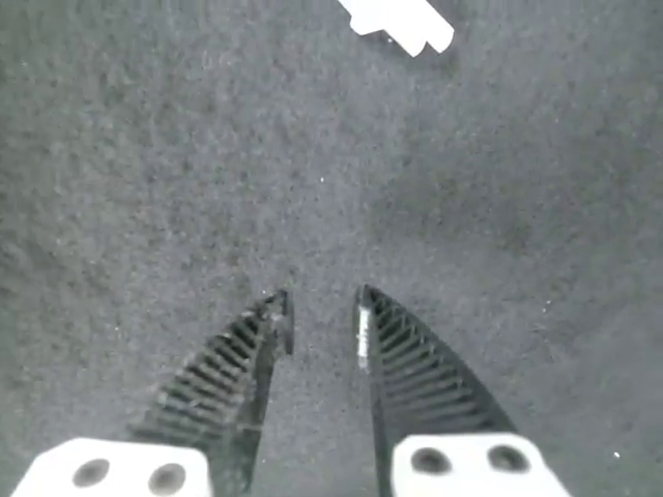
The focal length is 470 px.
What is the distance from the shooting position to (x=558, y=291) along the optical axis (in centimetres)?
15.5

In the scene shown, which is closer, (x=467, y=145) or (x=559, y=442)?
(x=467, y=145)

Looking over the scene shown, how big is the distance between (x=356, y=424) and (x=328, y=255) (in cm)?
7.1

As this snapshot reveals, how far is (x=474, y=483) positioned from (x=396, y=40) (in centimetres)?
10.8

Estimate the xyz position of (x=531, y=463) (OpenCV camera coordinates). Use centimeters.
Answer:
(2.9, 3.3, 7.2)

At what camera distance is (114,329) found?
165 mm

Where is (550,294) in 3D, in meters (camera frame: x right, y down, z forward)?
(0.070, 0.015, 0.155)

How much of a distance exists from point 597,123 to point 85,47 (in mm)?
145

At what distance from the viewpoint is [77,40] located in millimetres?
129

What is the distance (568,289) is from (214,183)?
0.389 feet

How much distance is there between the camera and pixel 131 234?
5.93 inches

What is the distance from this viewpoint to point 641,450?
0.180m

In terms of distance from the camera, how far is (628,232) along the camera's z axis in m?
0.146

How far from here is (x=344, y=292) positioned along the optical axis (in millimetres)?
157

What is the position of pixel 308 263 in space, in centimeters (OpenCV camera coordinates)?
(-1.1, 0.5, 15.3)

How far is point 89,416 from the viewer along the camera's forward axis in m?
0.181

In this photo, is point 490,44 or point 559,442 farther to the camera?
point 559,442

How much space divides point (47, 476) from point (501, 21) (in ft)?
0.466

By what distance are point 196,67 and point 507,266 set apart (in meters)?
0.112

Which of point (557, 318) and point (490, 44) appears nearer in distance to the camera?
point (490, 44)

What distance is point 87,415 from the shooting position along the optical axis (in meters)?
0.181
